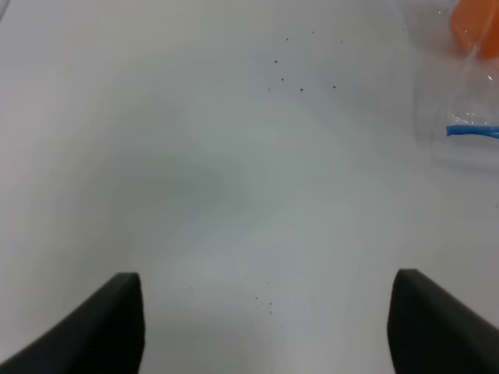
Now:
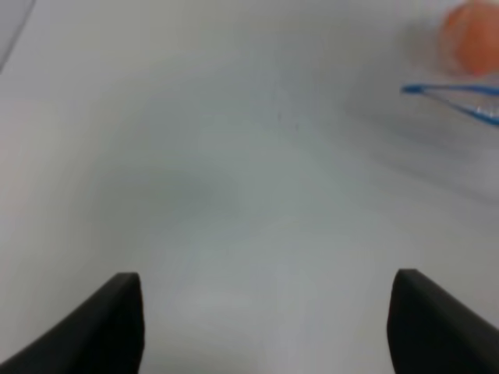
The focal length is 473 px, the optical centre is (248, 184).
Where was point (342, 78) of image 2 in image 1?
[346, 47]
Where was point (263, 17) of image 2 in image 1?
out of view
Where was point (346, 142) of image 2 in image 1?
[351, 114]
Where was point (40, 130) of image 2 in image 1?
[34, 106]
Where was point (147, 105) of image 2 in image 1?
[144, 79]
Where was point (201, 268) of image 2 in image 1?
[202, 244]
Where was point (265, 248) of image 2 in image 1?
[268, 224]
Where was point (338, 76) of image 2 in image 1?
[342, 45]
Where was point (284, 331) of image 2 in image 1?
[288, 307]
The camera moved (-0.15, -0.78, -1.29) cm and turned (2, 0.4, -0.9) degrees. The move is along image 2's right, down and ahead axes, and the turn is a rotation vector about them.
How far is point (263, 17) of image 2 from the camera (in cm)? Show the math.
Same point in image 1: out of view, so can't triangulate
Depth by eye ≈ 51.9 cm
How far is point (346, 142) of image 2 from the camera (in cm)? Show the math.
Same point in image 1: (351, 114)
Lens distortion: small
With the camera's turn undone = (351, 114) rotated by (-2, -0.4, 0.9) degrees = (348, 132)
Parallax in y = 132 - 142 = -10 px
Pixels from centre = 132 - 184 = -52 px
Depth = (focal length * move down - pixels from centre * move ahead) / parallax = (473 * (-0.78) - (-52) * (-1.29)) / (-10) = (-368.94 - 67.08) / (-10) = -436.02 / (-10) = 43.6 cm
